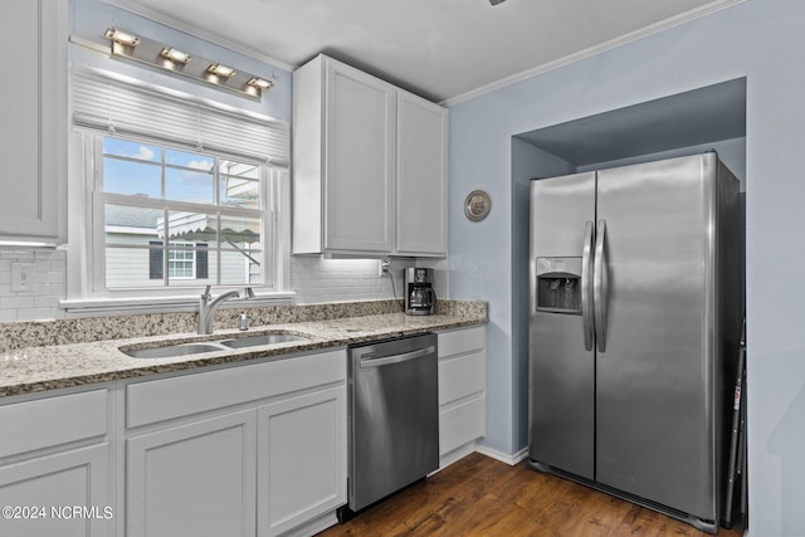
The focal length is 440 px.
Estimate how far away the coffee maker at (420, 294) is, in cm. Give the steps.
Opposite edges: (420, 267), (420, 315)
Physical size ~ 34.8 cm
Apparent size = 315 - 267 = 48 px
Distance from the camera = focal length * physical size / apparent size = 440 * 34.8 / 48 = 319.0 cm
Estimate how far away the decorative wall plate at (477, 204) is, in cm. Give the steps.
Opposite edges: (477, 189), (477, 222)
Physical size ~ 23.3 cm
Apparent size = 222 - 189 = 33 px
Distance from the camera = focal length * physical size / apparent size = 440 * 23.3 / 33 = 310.7 cm
